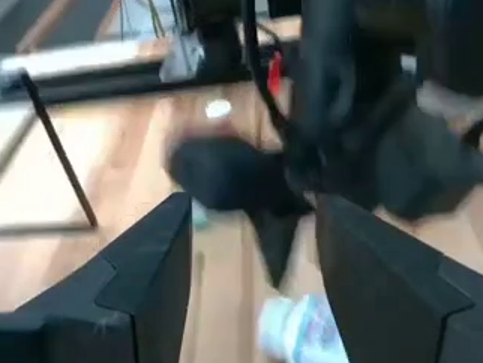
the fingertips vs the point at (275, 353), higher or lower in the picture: higher
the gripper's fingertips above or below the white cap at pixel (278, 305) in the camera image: above
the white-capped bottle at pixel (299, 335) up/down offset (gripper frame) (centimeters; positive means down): +17.6
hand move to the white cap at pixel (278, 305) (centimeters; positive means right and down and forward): +3.6, +17.8, +18.3
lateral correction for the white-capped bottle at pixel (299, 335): right
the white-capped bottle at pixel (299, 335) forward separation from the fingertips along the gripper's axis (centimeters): 15.1
